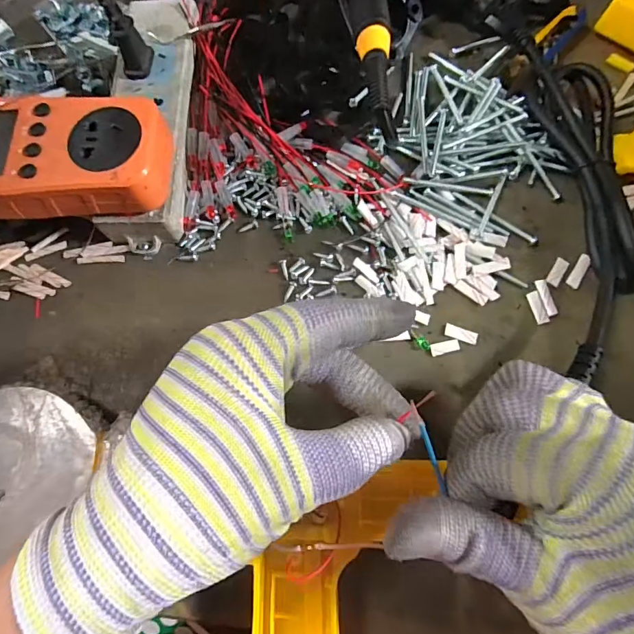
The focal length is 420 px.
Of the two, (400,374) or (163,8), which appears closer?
(400,374)

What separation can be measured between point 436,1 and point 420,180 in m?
0.168

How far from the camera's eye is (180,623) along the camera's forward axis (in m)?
0.229

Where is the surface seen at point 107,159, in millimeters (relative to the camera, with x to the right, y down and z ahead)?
(-116, -87, 222)

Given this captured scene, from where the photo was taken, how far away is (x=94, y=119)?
0.230 m

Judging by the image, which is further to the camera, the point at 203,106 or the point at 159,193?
the point at 203,106

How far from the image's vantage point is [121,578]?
12.1 centimetres

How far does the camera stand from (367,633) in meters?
0.224

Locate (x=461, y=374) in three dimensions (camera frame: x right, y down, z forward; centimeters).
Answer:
(8.7, 3.4, 26.2)

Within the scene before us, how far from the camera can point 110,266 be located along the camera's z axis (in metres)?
0.279

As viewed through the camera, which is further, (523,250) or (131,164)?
(523,250)

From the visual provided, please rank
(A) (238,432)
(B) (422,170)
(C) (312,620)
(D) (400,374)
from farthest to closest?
(B) (422,170) → (D) (400,374) → (C) (312,620) → (A) (238,432)

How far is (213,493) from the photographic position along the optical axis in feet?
0.419

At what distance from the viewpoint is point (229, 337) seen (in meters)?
0.146

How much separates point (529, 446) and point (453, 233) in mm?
166

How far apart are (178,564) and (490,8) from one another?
38.5 cm

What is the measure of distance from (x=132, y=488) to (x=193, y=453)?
0.021 meters

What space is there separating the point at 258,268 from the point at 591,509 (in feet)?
0.684

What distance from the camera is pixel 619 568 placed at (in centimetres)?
13.6

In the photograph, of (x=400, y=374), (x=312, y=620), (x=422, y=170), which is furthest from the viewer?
(x=422, y=170)

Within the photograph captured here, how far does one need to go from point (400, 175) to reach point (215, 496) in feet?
0.802

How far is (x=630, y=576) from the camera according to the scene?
5.31 inches

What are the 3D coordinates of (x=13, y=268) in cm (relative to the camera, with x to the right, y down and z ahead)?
(-20.9, -3.4, 27.3)
